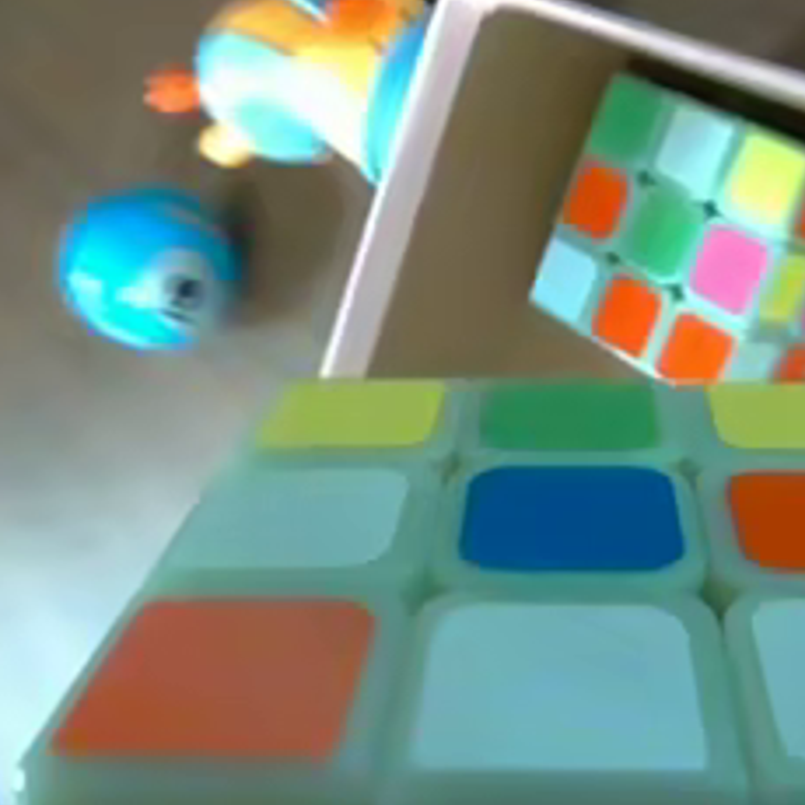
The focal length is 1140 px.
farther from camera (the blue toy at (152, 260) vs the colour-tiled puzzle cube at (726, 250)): The blue toy
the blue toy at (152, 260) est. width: 59 millimetres
